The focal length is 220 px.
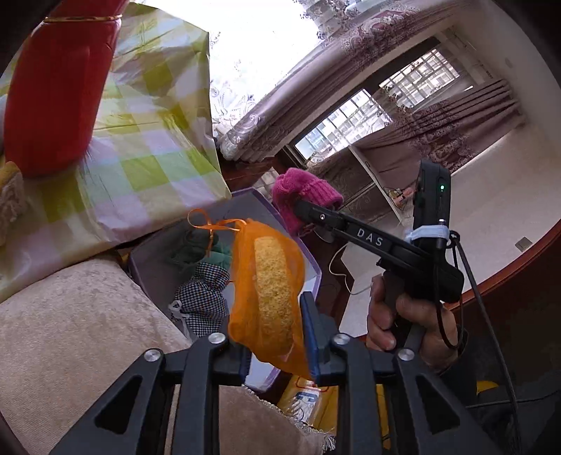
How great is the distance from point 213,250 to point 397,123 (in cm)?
174.0

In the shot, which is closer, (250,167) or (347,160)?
(250,167)

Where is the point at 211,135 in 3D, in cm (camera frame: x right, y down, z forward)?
(-11.5, -18.9, 33.9)

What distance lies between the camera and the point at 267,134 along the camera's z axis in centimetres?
129.6

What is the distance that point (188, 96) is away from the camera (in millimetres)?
293

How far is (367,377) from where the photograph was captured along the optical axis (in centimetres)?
5.6

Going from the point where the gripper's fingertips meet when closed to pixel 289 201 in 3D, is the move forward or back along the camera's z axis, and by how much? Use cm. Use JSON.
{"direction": "forward", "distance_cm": 9.7}

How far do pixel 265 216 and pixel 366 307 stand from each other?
1.206m

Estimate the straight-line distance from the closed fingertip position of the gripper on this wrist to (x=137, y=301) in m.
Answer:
0.116

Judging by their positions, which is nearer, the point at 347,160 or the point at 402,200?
the point at 402,200

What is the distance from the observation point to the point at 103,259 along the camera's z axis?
16.4 cm

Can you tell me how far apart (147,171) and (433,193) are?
1.047ft

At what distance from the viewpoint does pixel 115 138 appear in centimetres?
21.4

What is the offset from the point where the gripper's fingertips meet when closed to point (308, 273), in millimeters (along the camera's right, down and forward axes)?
(71, 37, 346)

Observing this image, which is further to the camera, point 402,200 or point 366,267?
point 366,267

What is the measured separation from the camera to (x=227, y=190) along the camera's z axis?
33.0 cm

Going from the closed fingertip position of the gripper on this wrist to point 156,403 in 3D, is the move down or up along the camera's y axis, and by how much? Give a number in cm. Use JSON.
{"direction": "down", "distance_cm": 1.6}

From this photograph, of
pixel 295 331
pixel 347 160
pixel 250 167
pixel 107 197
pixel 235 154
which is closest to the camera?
pixel 295 331

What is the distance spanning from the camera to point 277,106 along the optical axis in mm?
1045

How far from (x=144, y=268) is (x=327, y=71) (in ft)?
4.066

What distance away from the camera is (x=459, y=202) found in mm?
1204

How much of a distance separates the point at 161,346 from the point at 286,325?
0.101m

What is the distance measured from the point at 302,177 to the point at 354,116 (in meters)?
2.006

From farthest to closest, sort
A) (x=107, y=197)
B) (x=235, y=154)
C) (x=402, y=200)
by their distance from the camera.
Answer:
(x=402, y=200), (x=235, y=154), (x=107, y=197)

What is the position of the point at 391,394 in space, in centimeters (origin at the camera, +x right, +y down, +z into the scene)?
(4.1, 5.5, 5.5)

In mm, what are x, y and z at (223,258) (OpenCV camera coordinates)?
(-95, 31, 379)

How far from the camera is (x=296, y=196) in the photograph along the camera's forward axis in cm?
22.4
